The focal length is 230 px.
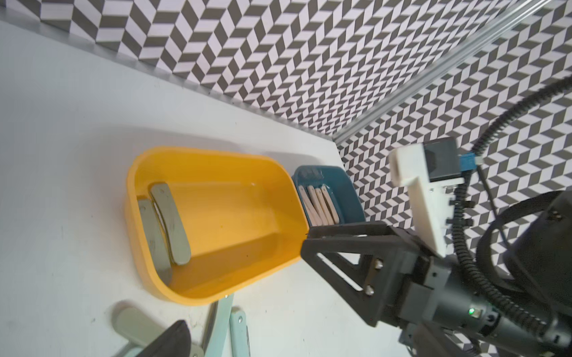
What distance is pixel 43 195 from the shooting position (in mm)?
220

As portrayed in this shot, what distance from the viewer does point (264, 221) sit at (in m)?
0.411

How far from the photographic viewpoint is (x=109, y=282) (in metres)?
0.225

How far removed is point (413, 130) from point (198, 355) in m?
0.742

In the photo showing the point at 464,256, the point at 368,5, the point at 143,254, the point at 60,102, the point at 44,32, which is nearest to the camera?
the point at 464,256

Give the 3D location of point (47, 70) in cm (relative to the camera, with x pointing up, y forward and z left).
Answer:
(11.6, 27.2, 27.7)

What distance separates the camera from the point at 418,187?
0.583 ft

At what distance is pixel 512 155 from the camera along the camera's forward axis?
1.842ft

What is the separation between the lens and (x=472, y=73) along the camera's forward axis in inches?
23.93

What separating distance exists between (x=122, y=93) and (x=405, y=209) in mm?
761

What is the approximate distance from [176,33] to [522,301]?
486 millimetres

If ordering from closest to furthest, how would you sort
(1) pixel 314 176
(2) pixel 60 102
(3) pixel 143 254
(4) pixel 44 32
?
(3) pixel 143 254 → (2) pixel 60 102 → (4) pixel 44 32 → (1) pixel 314 176

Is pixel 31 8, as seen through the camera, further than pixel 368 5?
No

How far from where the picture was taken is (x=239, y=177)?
0.392m

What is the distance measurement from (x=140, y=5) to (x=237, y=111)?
209 millimetres

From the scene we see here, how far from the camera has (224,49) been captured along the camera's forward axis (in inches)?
16.01

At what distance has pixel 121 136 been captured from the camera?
0.980 feet

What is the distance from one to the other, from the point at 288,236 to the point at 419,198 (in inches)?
10.14

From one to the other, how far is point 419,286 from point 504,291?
74 mm

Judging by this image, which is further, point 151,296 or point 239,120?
point 239,120

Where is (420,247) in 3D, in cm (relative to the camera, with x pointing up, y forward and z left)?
(-4.8, 16.4, -9.9)

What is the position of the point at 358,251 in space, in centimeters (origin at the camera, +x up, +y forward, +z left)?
(-5.4, 17.5, -5.7)

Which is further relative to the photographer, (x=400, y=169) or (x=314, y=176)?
(x=314, y=176)
